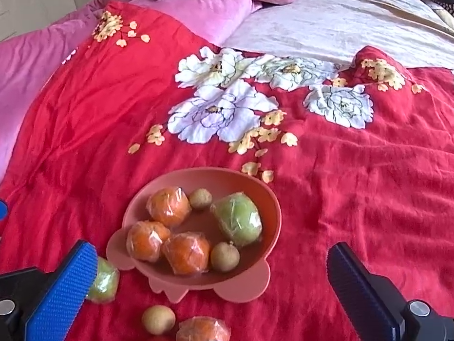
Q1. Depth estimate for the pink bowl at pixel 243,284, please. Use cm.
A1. approximately 22.3 cm

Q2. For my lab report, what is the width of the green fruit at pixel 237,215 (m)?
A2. approximately 0.035 m

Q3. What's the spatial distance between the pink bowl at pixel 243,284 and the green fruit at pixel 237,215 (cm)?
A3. approximately 5.9 cm

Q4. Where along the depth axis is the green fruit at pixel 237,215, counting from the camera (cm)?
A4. approximately 25.4 cm

